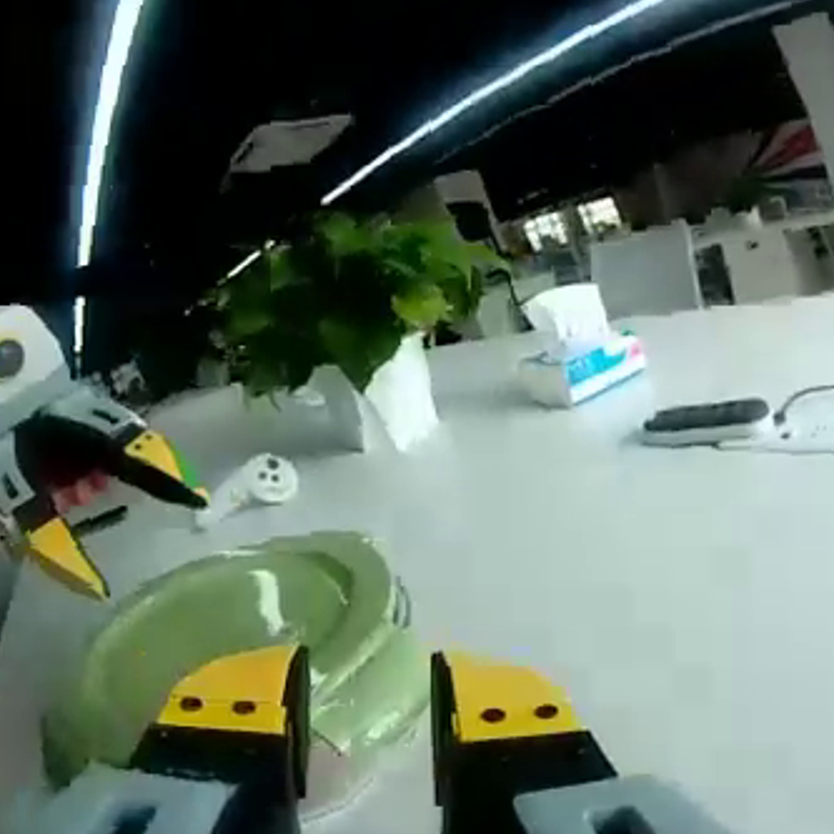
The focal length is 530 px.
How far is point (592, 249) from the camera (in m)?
2.017
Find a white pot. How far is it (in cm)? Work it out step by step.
Location: (391, 411)
Edges: (330, 421), (429, 384)
Apparent span = √((429 − 330)² + (421 − 384)²) = 106 px
Real span ≈ 14.2 cm
Distance from the camera = focal length × real span / apparent span = 530 × 14.2 / 106 = 71.0 cm
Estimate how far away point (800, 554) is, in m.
0.209
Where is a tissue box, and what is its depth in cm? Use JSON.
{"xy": [564, 379], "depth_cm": 58.9}
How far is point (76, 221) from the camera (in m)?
4.181
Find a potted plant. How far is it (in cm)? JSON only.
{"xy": [331, 311], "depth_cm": 59.7}
